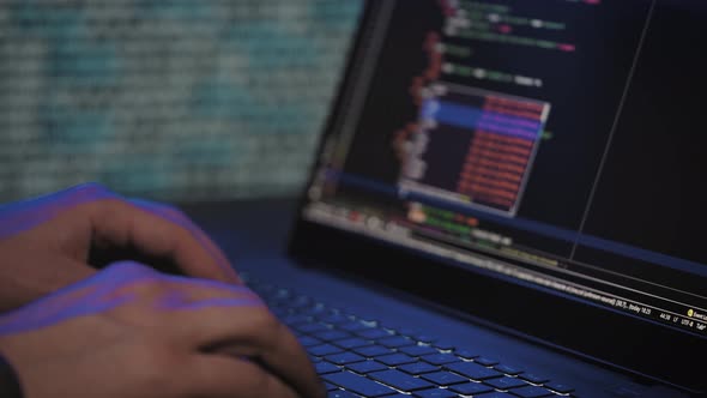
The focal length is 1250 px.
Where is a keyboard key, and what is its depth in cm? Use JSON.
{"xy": [400, 380], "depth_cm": 29.1}
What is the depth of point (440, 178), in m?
0.35
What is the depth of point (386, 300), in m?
0.35
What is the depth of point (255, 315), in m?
0.25
